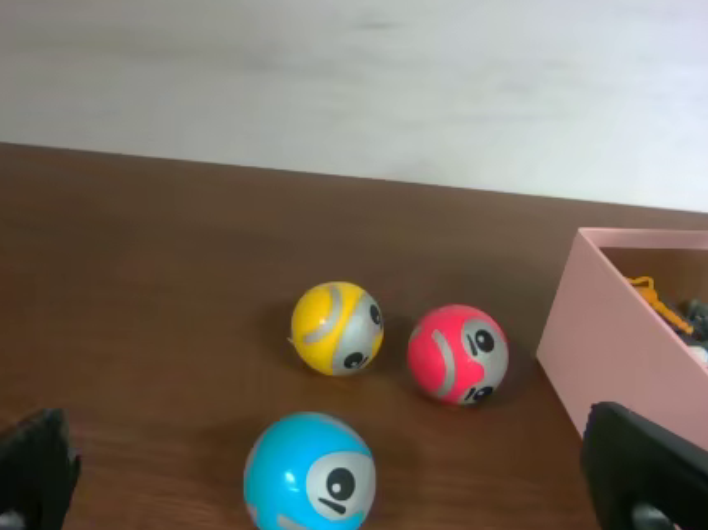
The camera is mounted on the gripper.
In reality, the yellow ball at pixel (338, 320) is 5.6 centimetres wide.
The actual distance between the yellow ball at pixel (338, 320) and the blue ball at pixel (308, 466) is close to 11.0 centimetres.
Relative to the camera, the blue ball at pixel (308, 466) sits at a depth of 22.0 centimetres.
